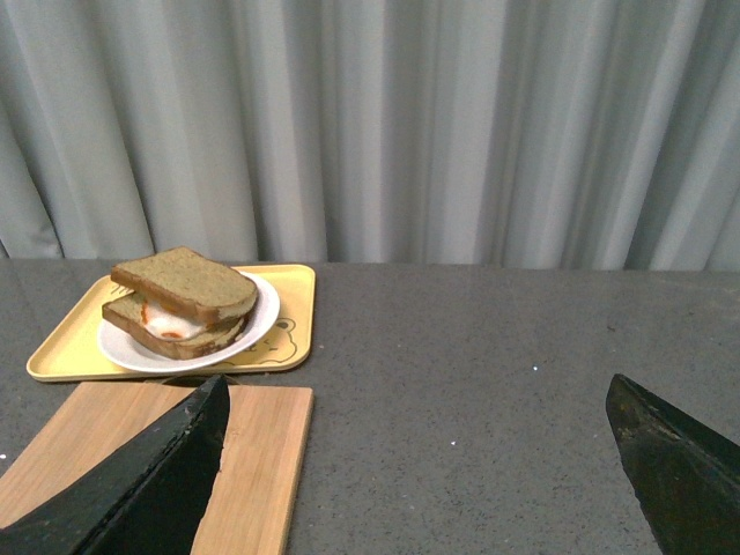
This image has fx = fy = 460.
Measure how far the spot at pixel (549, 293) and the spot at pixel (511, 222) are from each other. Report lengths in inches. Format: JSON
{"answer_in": 5.6}

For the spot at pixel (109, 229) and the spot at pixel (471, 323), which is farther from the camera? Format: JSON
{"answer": "spot at pixel (109, 229)"}

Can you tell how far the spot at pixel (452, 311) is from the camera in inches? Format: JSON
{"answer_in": 23.8}

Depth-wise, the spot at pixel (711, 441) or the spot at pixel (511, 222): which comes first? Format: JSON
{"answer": "spot at pixel (711, 441)"}

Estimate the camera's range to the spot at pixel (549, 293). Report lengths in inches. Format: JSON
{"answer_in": 25.4}

